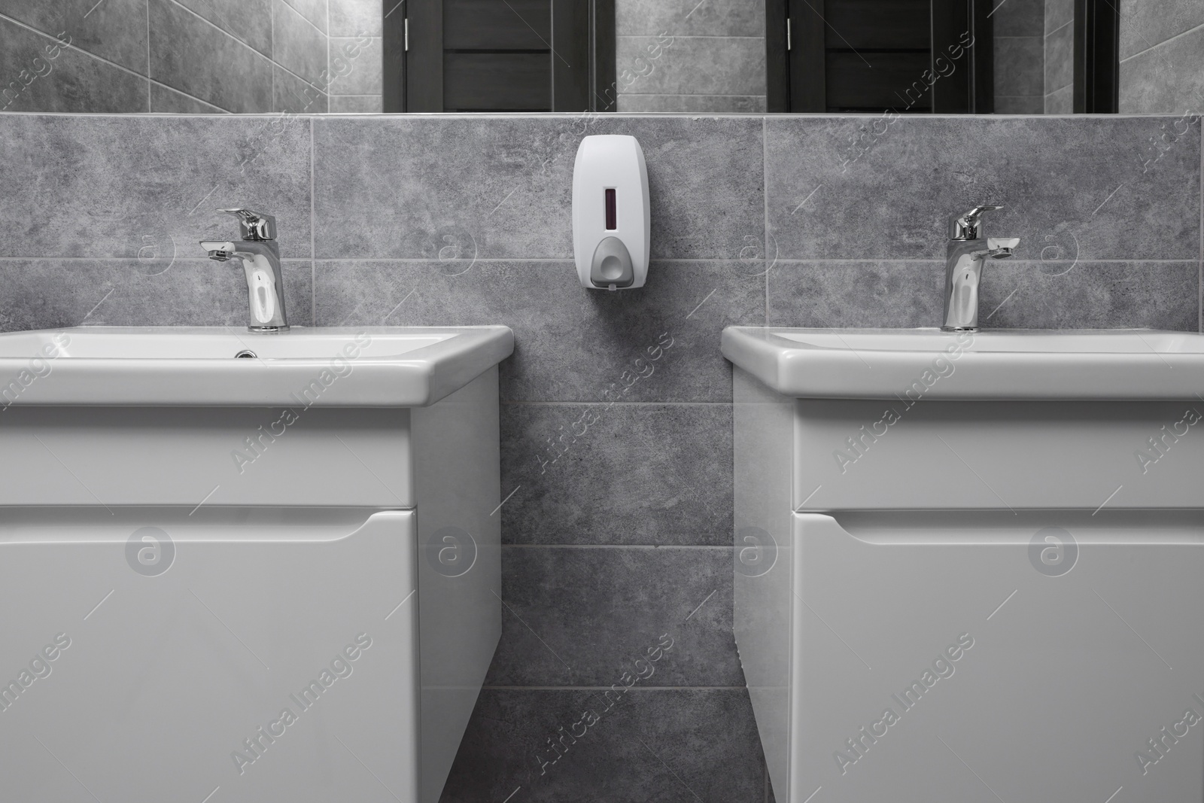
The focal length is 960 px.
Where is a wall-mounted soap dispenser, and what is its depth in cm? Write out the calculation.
Pixel: (611, 213)
Opposite edges: (608, 134), (613, 289)
Apparent span = sqrt((613 - 608)^2 + (289 - 134)^2) = 155 px
True span ≈ 19.4 cm
Distance = focal length * true span / apparent span = 960 * 19.4 / 155 = 120.2 cm
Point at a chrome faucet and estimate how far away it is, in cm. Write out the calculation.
Pixel: (968, 267)
Opposite edges: (954, 331), (983, 206)
Apparent span = sqrt((983 - 954)^2 + (331 - 206)^2) = 128 px
True span ≈ 16.4 cm
Distance = focal length * true span / apparent span = 960 * 16.4 / 128 = 123.0 cm
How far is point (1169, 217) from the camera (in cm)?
128.8
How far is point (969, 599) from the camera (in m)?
0.86
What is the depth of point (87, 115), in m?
1.30
